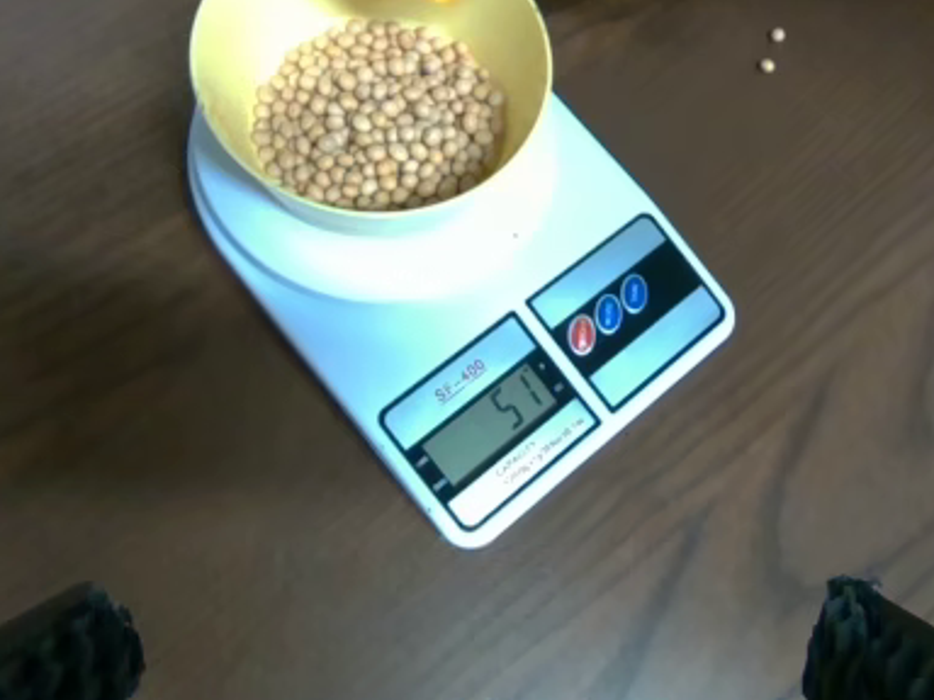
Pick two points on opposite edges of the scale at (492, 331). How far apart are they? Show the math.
Real size ≈ 15.1 cm
Edges: (304, 361), (588, 131)
Size in pixels = √((588 − 304)² + (361 − 131)²) = 365 px
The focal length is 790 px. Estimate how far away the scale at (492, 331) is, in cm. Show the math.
Depth = focal length × real size / size in pixels = 790 × 15.1 / 365 = 32.7 cm
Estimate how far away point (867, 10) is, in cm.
40.2
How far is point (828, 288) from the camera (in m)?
0.350
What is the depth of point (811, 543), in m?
0.314
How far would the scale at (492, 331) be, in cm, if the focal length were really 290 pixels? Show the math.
Depth = focal length × real size / size in pixels = 290 × 15.1 / 365 = 12.0 cm
